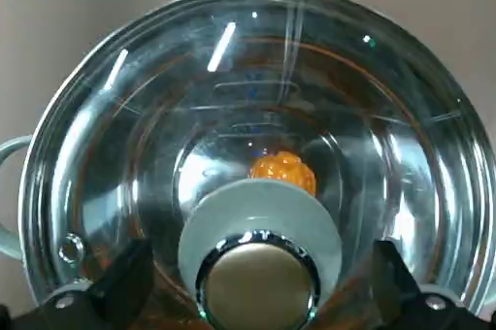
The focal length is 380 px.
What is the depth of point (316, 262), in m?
0.136
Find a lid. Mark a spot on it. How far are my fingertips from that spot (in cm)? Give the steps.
Where the fingertips would meet: pixel (265, 247), depth ≈ 15.6 cm
Lid: pixel (226, 79), depth ≈ 22.0 cm
Forward = object depth − fingertip depth = 22.0 − 15.6 = 6.4 cm
Right of the fingertips ≈ -2.6 cm
Down from the fingertips ≈ -7.8 cm
Distance = √(forward² + right² + down²) = √(6.4² + (-2.6)² + (-7.8)²) = 10.4 cm
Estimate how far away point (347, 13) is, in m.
0.190
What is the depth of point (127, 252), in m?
0.126
